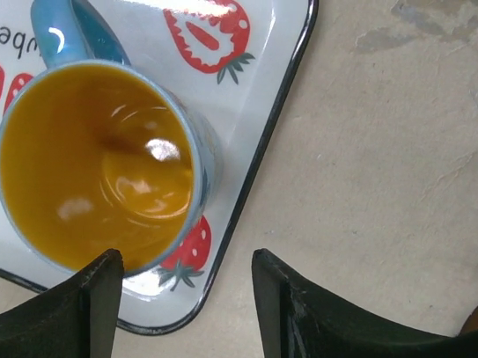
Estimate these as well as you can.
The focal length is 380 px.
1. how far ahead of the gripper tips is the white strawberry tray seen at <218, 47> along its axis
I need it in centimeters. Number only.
15.2
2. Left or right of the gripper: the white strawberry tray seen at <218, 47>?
right
